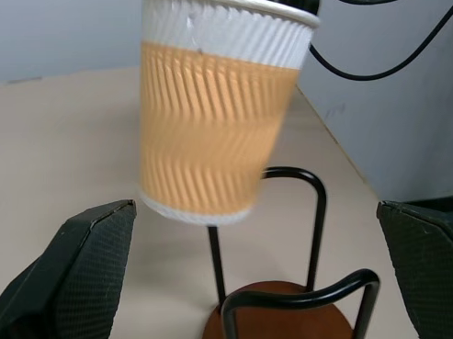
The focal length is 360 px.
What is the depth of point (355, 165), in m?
0.377
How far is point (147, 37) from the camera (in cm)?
14.9
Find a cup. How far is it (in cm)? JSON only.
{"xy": [222, 53], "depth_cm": 13.6}
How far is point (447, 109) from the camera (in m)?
1.009
